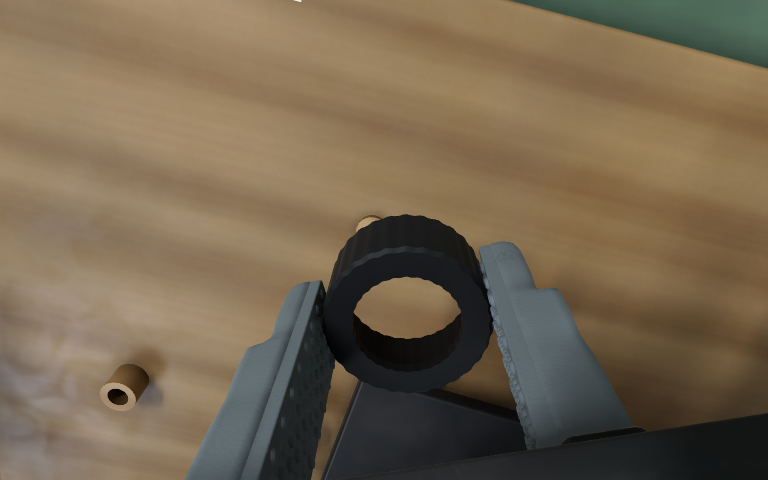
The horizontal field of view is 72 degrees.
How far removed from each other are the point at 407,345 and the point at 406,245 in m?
0.045

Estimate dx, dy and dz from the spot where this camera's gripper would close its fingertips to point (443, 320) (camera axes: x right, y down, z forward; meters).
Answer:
(0.024, 0.026, 0.119)

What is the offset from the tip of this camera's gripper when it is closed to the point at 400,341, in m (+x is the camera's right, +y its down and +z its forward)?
(-0.001, 0.016, 0.011)

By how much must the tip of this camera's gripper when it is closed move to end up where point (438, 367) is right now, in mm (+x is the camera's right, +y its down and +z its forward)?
(8, 19, -10)

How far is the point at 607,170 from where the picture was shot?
0.773ft

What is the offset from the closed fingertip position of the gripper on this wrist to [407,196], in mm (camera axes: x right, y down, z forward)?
(4, -35, 92)

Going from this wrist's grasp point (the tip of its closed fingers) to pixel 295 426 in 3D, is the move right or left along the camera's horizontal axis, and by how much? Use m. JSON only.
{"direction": "left", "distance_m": 0.024}

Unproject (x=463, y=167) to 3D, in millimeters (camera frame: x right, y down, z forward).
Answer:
(36, -33, 238)

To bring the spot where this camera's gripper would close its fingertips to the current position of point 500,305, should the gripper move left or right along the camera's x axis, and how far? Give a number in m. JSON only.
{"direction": "right", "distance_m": 0.019}

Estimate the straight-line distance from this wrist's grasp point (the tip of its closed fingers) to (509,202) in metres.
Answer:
0.110

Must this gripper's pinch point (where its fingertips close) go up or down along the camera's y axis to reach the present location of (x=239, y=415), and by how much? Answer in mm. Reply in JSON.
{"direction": "down", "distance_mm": 19}

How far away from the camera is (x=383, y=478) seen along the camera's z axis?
63 mm

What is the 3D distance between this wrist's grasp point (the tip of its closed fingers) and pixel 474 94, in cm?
11.1

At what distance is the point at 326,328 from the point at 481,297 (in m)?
0.041

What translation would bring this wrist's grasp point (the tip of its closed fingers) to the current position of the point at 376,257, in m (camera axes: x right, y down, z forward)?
(-0.008, -0.011, -0.022)

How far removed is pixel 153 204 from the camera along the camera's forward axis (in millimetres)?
251

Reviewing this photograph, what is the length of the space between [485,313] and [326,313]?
1.61 inches

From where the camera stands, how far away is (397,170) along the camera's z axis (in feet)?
0.785

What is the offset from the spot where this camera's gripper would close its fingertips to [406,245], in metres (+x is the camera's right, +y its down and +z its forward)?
(-0.001, -0.014, -0.022)

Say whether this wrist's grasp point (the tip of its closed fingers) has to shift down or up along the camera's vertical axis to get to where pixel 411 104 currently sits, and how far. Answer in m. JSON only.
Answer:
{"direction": "up", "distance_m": 0.074}
